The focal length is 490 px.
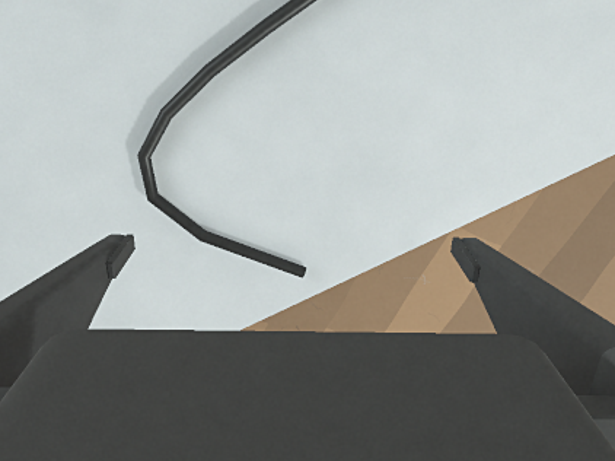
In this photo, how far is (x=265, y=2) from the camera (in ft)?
0.674

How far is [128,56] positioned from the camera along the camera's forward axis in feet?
0.692

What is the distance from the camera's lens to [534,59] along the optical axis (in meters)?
0.223

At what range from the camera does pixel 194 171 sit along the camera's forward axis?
0.774 feet

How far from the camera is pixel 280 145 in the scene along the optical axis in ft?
0.764

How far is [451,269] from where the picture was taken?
0.269 meters

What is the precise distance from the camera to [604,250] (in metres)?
0.270

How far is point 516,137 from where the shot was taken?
0.239 m
